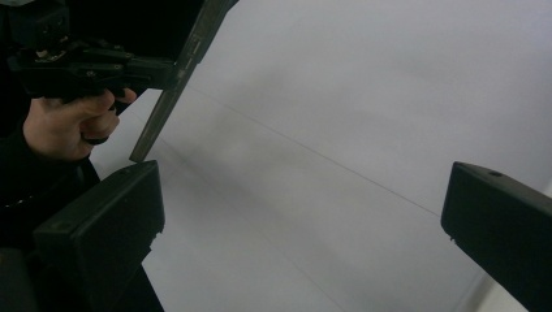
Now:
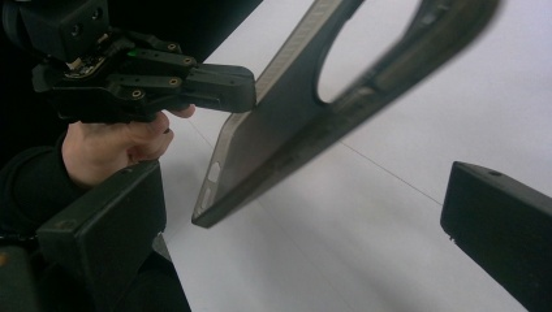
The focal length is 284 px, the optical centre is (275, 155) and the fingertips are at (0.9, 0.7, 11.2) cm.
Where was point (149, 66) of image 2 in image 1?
[99, 58]
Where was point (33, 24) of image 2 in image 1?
[16, 23]
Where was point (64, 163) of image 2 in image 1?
[25, 137]
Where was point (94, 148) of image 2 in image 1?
[53, 119]
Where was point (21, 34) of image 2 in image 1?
[5, 31]
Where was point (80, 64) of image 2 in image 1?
[46, 54]
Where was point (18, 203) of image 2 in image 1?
out of view
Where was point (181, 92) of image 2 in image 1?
[123, 74]
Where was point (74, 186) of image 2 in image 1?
[35, 156]
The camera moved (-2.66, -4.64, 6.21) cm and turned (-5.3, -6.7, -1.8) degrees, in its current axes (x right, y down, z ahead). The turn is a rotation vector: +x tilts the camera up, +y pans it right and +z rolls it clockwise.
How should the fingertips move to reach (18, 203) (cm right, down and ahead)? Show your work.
Same point in image 1: out of view, so can't triangulate
Depth: about 23.2 cm
Right of the camera: about -21.2 cm
Down from the camera: about 4.0 cm
From the fingertips = (right, down, depth) - fingertips = (-21.2, 4.0, 23.2) - (0.9, 0.7, 11.2) = (-22.1, 3.3, 12.0) cm
Between the fingers? no
